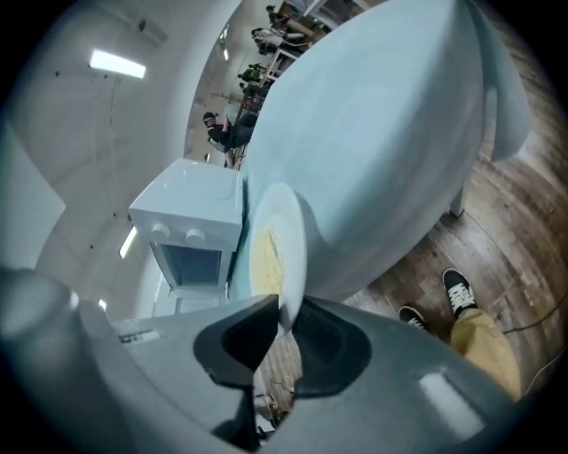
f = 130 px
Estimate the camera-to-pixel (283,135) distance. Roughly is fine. 17 cm
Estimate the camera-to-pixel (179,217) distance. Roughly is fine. 21 cm
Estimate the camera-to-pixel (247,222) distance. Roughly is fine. 32 cm
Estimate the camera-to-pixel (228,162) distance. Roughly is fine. 260 cm
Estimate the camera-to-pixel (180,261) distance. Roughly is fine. 48 cm
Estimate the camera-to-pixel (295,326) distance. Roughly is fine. 9 cm
